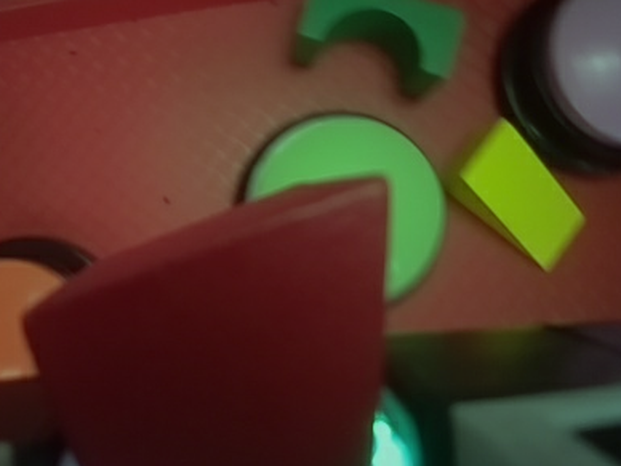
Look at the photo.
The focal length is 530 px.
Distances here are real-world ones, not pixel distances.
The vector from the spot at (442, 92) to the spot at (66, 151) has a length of 17.4 cm.
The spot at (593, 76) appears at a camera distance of 21.9 cm.
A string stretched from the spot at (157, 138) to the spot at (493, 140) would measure 14.3 cm.
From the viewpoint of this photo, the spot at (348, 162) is 21.1 cm away.
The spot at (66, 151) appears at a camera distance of 23.0 cm.
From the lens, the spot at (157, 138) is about 23.4 cm away.
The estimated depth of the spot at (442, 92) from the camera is 24.6 cm.
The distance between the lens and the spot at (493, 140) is 22.2 cm.
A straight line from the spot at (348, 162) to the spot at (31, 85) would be 15.0 cm long.
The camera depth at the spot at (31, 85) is 22.7 cm.
